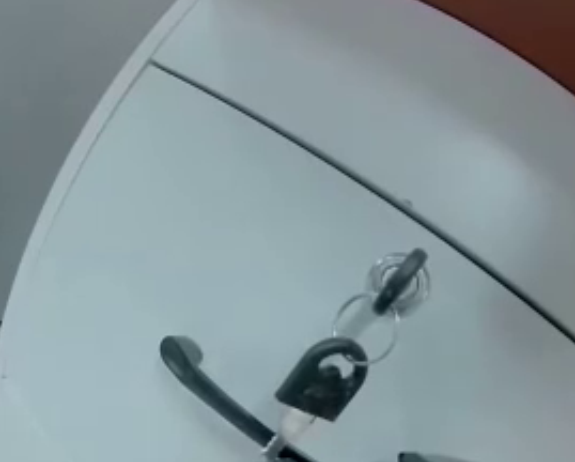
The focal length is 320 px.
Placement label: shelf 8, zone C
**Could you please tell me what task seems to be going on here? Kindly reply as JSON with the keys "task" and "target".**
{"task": "opening or unlocking a piece of furniture", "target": "white cabinet or drawer front"}

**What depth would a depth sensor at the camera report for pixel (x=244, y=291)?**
roughly 0.116 metres

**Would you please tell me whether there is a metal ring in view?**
Yes, there is.

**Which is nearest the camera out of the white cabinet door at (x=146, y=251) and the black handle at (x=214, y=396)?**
the black handle

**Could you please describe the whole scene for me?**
The photo shows a tilted, close view of a pale cabinet or drawer front with a dark curved handle. A key with a dark head sits in a round metal lock, and a ring hangs from it with a second dark-headed piece attached. A reddish-brown area shows in the top right corner, and a grey area lies along the left side.

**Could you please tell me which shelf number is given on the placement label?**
Shelf 8

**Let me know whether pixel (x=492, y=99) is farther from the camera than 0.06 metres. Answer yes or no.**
yes

